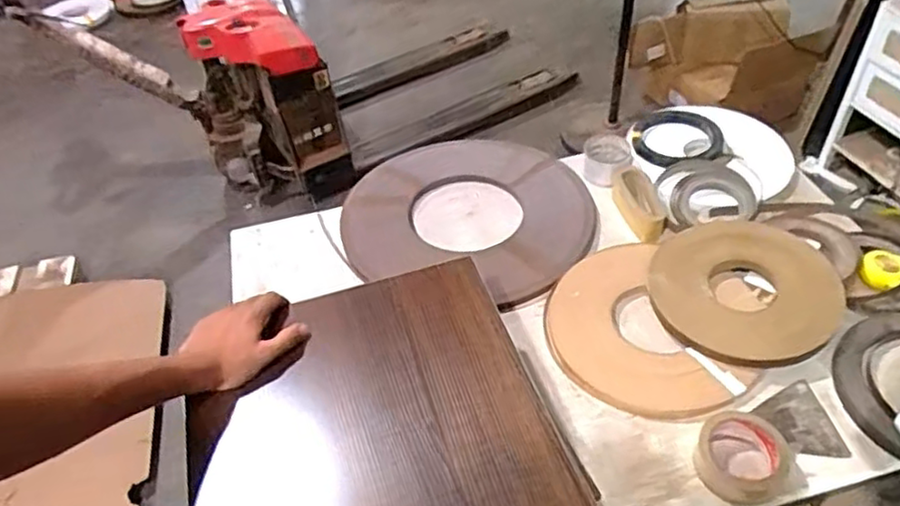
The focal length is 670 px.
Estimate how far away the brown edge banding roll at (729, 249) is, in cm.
96.8
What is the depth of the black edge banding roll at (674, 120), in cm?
123.7
